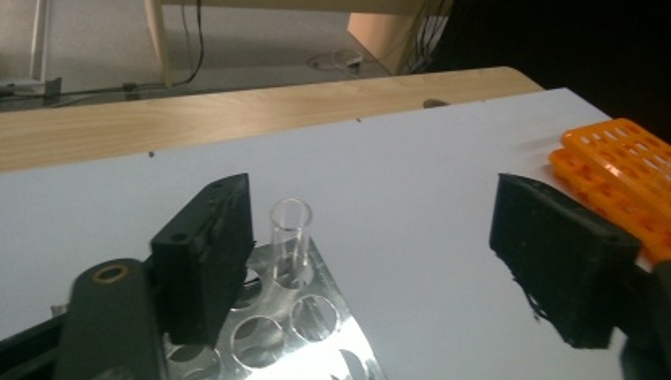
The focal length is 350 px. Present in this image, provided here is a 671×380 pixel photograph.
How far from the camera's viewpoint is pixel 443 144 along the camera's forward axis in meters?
0.374

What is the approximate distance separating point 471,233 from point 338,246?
118mm

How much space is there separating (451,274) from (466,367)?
0.066 m

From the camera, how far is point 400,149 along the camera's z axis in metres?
0.352

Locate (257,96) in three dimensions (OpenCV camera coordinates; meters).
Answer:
(-0.088, -0.106, 0.398)

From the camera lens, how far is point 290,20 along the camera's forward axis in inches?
85.08

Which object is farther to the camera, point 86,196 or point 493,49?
point 493,49

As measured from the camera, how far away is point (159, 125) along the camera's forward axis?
0.331m

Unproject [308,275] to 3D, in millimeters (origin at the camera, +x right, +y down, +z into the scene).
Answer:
(-12, 37, 152)

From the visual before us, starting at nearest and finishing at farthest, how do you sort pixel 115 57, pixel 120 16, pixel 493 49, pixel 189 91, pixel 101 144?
pixel 101 144 → pixel 493 49 → pixel 189 91 → pixel 115 57 → pixel 120 16

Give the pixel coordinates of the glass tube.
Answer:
(290, 240)

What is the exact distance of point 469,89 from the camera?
1.717 ft

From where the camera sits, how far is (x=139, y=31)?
1.735 m

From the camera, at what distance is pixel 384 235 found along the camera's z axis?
0.893 ft

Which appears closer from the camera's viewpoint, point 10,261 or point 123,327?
point 123,327

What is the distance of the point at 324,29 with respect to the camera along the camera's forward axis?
2.164m

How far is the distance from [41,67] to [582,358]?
1.863 meters

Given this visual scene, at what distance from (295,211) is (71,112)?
0.308m
